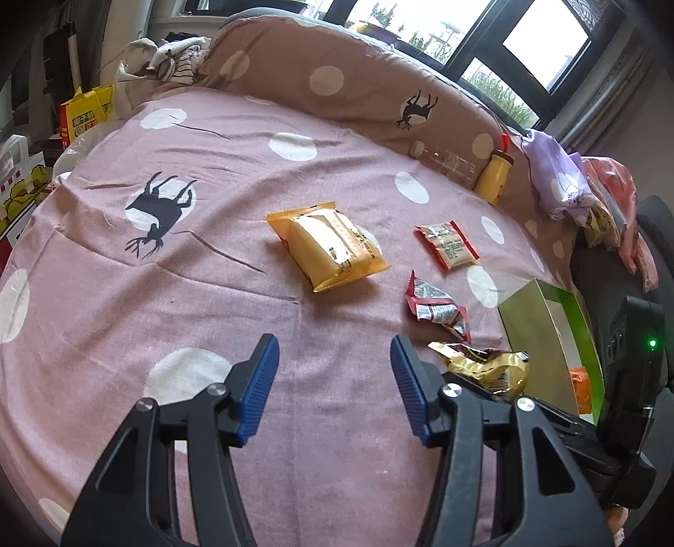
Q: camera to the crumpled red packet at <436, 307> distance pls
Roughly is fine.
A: roughly 9 inches
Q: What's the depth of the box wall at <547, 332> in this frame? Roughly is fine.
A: roughly 9 inches
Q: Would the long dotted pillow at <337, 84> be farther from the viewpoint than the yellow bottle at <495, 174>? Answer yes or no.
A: no
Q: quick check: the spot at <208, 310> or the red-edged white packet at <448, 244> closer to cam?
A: the spot at <208, 310>
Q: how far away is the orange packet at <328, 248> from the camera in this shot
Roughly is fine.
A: roughly 8 inches
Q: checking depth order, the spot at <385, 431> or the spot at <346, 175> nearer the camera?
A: the spot at <385, 431>
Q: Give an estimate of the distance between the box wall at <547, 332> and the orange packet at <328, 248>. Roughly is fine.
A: roughly 11 inches
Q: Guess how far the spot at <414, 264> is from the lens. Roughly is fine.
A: roughly 11 inches
